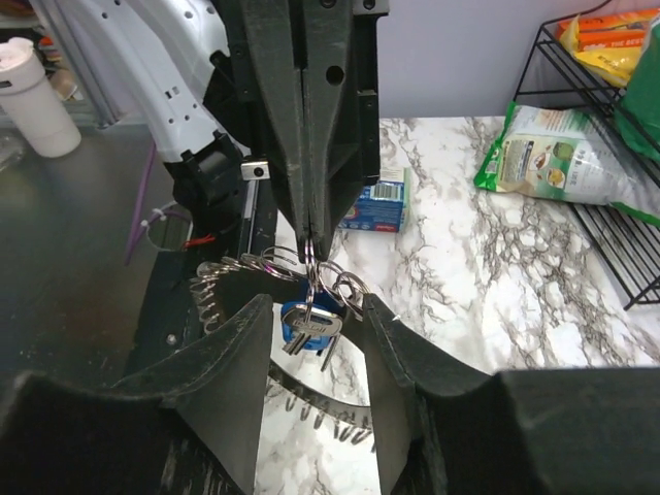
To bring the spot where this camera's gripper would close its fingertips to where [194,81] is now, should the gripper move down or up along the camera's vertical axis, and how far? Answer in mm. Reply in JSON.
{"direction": "up", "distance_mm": 158}

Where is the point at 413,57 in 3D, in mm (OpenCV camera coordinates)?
(137, -328, 687)

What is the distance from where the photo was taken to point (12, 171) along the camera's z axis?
2.206 feet

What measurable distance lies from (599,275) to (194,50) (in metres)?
0.55

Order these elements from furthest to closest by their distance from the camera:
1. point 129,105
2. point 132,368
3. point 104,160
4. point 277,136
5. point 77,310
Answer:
point 129,105 > point 104,160 > point 77,310 > point 132,368 > point 277,136

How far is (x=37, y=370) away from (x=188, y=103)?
35.4cm

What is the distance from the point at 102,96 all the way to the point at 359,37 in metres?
0.69

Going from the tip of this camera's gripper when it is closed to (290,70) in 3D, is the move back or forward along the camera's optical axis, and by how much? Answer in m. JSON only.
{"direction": "forward", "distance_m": 0.026}

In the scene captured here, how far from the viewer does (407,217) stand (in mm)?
602

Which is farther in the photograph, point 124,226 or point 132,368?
point 124,226

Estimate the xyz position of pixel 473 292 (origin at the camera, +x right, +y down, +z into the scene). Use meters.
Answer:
(0.182, 0.055, 0.522)

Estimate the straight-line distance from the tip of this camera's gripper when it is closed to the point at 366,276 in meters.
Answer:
0.39

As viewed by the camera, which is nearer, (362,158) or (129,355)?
(362,158)

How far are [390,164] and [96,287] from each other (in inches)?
18.58

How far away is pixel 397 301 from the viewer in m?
0.52

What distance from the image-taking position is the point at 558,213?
59.9 cm

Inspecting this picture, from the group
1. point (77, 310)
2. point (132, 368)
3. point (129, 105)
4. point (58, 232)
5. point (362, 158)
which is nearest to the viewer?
point (362, 158)

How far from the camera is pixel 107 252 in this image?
56.9 centimetres

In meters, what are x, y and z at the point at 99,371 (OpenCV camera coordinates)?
(-0.270, 0.141, 0.464)

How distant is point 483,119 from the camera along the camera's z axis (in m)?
0.74

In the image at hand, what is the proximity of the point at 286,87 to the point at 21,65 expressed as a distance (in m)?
0.62

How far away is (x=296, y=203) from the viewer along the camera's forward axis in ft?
0.53

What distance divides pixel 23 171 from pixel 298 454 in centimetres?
64.8

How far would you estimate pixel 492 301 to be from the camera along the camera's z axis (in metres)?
0.51

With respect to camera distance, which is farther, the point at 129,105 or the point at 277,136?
the point at 129,105

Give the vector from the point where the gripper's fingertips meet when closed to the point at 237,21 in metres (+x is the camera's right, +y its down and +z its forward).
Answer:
(-0.038, -0.126, 0.038)

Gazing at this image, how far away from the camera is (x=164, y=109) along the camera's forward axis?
433 millimetres
